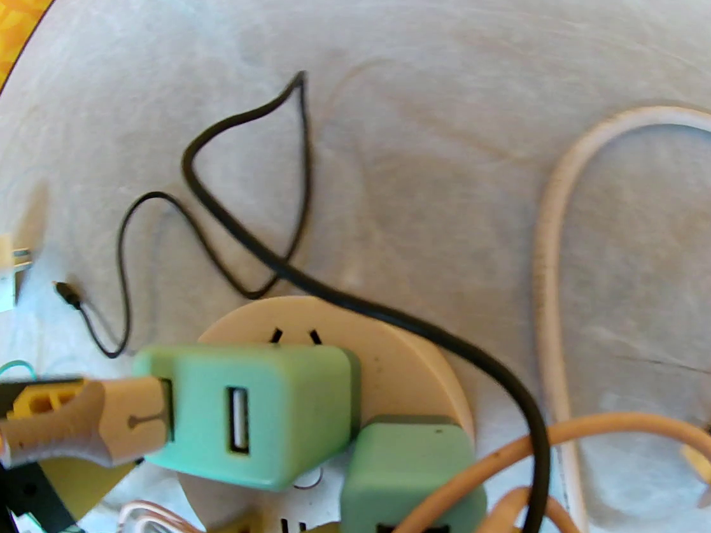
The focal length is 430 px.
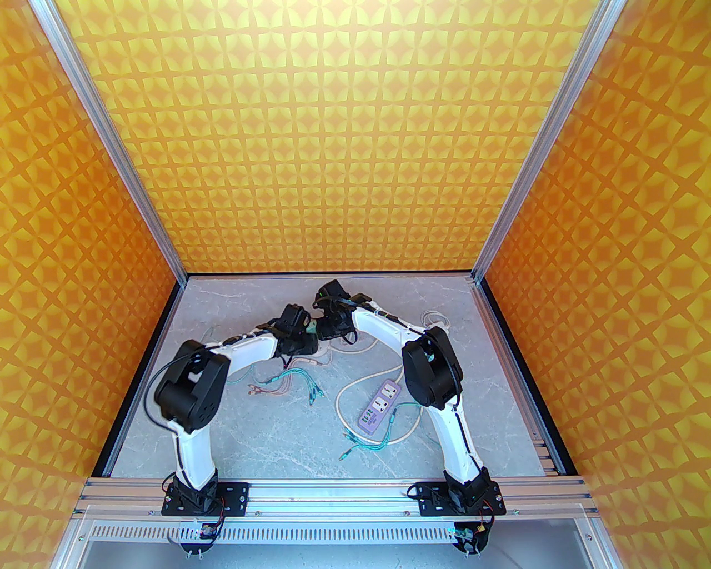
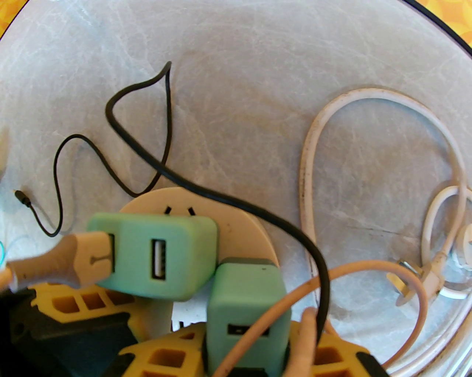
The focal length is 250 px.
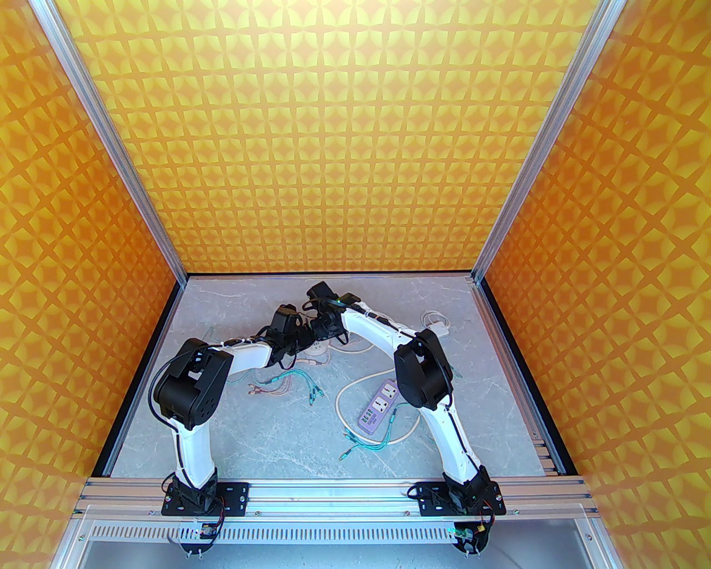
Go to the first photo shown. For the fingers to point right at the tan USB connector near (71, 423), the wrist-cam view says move up.
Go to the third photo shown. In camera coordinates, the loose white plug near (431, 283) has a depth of 104 mm.
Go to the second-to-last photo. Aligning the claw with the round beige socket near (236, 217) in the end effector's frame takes 3 mm left and 27 mm up.
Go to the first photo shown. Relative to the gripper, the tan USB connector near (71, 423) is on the left.
